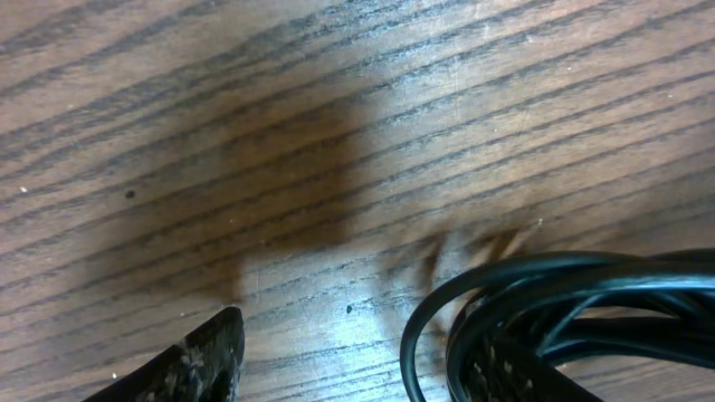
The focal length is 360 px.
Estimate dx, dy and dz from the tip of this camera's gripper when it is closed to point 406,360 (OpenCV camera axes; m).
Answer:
(0.016, 0.015, 0.017)

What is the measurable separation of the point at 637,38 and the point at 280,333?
13.1 cm

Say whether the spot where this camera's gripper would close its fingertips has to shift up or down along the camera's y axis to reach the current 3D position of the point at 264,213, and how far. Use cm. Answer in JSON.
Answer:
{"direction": "up", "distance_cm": 3.0}

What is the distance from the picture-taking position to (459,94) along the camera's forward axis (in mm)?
96

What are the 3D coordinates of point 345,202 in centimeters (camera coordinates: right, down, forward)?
(-0.4, 0.0, 10.1)

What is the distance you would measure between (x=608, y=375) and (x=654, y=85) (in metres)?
0.099

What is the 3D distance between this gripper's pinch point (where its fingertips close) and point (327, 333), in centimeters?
1.9

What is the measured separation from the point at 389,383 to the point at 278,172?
0.256 feet

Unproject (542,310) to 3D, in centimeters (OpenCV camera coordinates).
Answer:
(4.9, 2.9, 9.6)

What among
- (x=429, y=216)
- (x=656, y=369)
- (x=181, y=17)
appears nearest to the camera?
(x=181, y=17)

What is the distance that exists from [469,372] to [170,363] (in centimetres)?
6.9

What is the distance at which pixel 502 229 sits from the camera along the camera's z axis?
10.9 cm

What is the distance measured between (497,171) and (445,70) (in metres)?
0.032

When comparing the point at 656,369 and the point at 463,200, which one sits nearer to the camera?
the point at 463,200

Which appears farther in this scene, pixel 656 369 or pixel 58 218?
pixel 656 369

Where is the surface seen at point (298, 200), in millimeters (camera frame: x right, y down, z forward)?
(-16, 0, 99)

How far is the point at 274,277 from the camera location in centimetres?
10.5

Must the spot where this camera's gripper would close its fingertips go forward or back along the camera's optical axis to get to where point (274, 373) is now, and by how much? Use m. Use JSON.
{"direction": "forward", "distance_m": 0.018}

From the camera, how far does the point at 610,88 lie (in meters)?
0.101

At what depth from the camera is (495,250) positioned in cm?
11.0

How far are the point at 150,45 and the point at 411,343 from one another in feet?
0.350

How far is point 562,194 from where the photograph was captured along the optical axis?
0.353 feet

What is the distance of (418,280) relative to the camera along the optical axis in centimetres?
11.0

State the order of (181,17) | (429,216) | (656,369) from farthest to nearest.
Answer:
1. (656,369)
2. (429,216)
3. (181,17)

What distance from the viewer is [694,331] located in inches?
3.71

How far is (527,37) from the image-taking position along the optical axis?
94mm

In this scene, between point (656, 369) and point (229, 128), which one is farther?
point (656, 369)
